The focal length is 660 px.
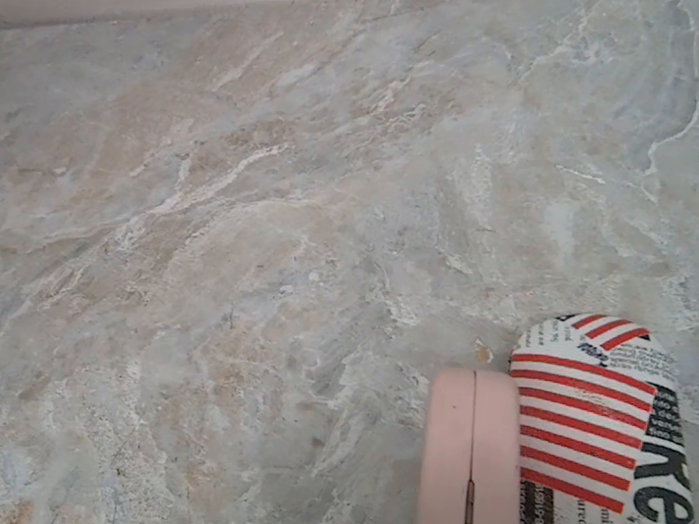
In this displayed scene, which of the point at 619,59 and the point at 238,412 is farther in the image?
the point at 619,59

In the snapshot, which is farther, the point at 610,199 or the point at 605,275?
the point at 610,199

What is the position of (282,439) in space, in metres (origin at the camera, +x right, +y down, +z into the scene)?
(-0.032, 0.075, 0.298)

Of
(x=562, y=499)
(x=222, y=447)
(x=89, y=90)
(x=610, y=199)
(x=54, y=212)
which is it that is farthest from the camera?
(x=89, y=90)

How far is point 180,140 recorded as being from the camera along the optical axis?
43.1cm

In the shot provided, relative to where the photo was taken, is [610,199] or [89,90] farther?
[89,90]

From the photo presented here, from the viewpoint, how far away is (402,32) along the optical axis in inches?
18.96

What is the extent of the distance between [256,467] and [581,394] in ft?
0.45

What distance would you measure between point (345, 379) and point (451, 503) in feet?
0.38

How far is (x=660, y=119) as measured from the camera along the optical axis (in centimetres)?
40.5

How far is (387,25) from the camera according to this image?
1.610 feet

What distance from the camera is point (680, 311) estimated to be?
325mm

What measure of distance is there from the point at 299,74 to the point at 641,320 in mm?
266

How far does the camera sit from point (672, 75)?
0.43 m

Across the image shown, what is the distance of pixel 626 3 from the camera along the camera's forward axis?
47.8cm

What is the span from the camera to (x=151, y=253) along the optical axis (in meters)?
0.37

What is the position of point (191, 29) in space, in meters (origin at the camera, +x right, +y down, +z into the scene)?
(-0.126, -0.169, 0.511)

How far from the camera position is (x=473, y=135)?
1.346 ft

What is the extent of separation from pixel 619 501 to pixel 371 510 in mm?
95

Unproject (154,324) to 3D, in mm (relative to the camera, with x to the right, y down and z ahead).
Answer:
(-105, 31, 342)

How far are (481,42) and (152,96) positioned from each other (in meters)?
0.23

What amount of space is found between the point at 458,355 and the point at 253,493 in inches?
4.39

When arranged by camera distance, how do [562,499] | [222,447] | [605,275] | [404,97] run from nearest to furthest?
[562,499], [222,447], [605,275], [404,97]
